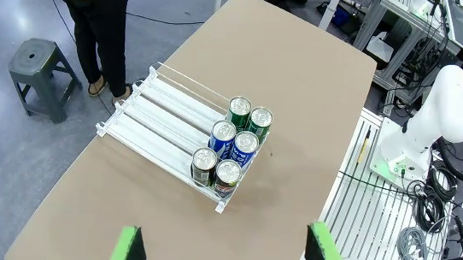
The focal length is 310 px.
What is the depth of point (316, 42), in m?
1.030
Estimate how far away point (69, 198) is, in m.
0.669
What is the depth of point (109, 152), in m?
0.739
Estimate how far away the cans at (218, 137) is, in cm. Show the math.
Actual span ~ 5.0 cm
Endpoints: (210, 135), (232, 142)
Span in pixels = sqrt((232 - 210)**2 + (142 - 135)**2) = 23 px
Depth = focal length * actual span / span in pixels = 310 * 5.0 / 23 = 67.4 cm
